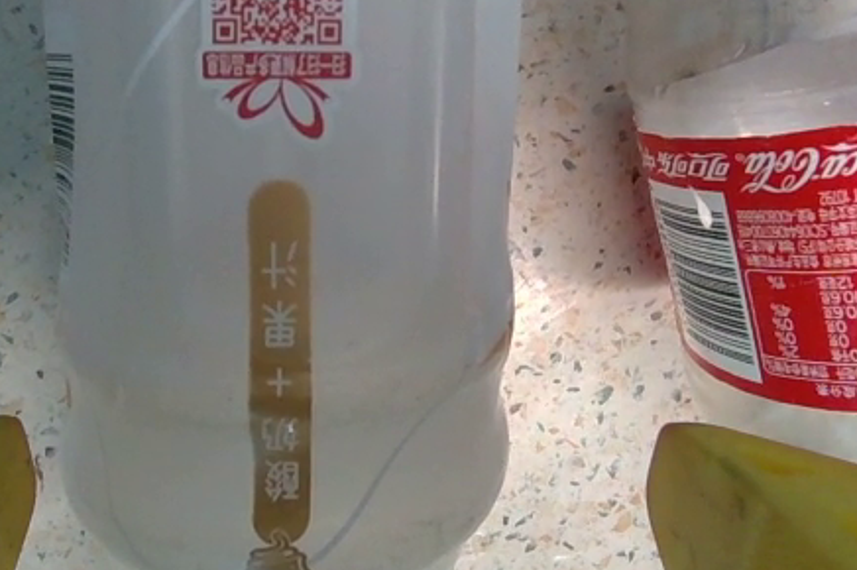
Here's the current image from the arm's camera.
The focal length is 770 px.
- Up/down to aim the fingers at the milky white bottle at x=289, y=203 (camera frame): up
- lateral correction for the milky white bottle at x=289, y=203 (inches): 0.2 to the left
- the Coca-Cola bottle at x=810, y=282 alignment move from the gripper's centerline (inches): 2.7 to the right, 0.4 up
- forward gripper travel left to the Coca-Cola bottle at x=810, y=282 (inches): 1.0
